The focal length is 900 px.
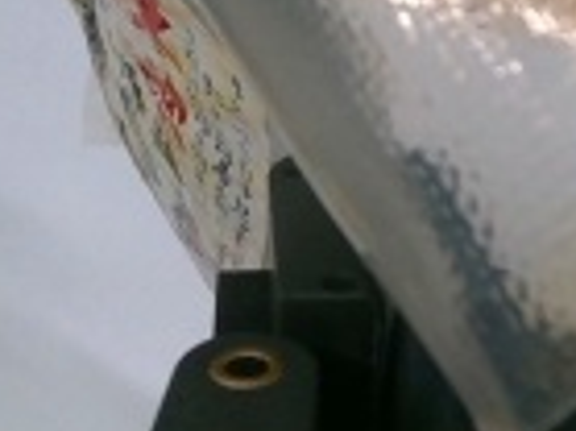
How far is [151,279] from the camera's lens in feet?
1.543

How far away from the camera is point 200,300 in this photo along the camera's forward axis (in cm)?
45.5

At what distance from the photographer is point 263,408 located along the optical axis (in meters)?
0.069

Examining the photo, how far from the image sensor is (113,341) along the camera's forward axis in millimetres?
456

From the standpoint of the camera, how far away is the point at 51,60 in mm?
581

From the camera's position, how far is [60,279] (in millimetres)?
484

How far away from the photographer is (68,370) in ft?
1.483

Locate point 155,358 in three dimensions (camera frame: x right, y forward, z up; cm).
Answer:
(-6.5, 44.4, -6.9)

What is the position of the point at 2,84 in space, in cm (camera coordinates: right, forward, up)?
(-18.6, 57.8, 8.5)

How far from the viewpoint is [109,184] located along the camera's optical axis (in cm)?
51.3

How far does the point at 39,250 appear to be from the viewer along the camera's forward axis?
49.7cm

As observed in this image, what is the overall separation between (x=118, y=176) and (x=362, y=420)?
44.8cm

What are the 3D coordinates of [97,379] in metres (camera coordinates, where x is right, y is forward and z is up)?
(-0.094, 0.446, -0.080)
